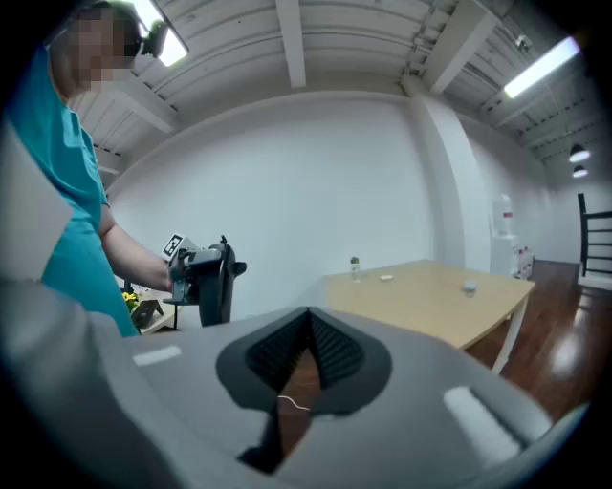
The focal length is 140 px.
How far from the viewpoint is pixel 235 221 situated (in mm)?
1235

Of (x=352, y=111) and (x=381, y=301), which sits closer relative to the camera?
(x=381, y=301)

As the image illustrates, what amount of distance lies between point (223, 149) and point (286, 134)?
67.7 cm

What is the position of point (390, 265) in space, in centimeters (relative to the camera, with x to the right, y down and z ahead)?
(73.6, 21.3, 116.6)

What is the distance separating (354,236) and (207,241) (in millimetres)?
1369

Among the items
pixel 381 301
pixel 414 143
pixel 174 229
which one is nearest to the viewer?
pixel 381 301

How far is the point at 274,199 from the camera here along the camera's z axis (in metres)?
1.21

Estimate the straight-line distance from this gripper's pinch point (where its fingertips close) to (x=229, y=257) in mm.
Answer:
202

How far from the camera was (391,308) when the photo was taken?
52.8cm

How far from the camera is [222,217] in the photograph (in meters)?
1.24

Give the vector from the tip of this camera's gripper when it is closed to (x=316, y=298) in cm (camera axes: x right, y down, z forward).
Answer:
(9.2, 45.1, 110.4)

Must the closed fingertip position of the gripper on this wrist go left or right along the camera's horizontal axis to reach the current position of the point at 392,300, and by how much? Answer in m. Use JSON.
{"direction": "right", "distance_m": 0.407}

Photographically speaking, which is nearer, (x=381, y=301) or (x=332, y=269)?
(x=381, y=301)

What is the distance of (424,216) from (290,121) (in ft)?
5.20

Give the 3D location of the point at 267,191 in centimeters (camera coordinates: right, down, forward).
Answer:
(-35.2, -43.6, 121.1)

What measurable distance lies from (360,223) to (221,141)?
1635mm

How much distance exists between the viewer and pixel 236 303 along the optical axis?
125.4 cm

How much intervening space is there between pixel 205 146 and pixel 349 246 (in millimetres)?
1855

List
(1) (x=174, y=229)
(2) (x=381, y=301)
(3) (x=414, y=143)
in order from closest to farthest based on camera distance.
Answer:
(2) (x=381, y=301) < (3) (x=414, y=143) < (1) (x=174, y=229)

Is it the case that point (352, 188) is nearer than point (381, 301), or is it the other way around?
point (381, 301)

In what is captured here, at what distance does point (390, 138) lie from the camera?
113.0cm

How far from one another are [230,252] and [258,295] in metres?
1.13

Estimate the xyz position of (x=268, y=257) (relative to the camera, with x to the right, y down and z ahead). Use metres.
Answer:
(-0.338, 0.143, 1.224)

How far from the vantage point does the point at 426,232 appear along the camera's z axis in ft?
3.76

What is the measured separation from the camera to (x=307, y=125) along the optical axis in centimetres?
117.3

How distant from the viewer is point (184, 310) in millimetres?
1283

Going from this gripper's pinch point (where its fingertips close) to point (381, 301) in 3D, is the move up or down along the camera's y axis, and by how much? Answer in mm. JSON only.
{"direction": "down", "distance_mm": 233}
